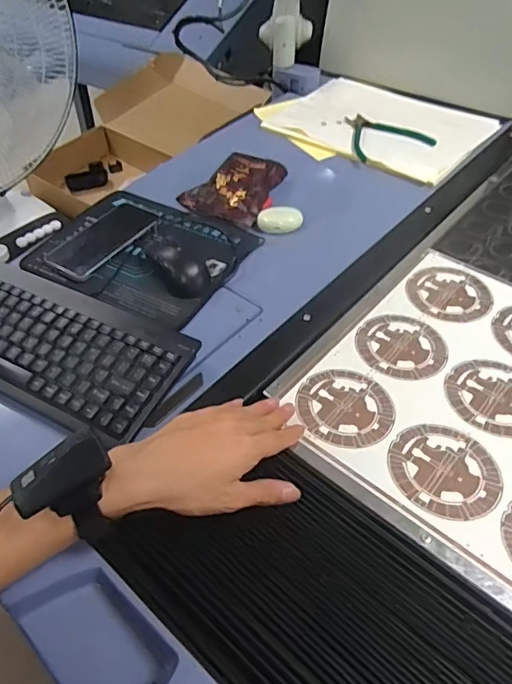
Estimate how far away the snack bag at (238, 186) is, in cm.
79.6
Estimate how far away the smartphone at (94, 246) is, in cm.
71.1
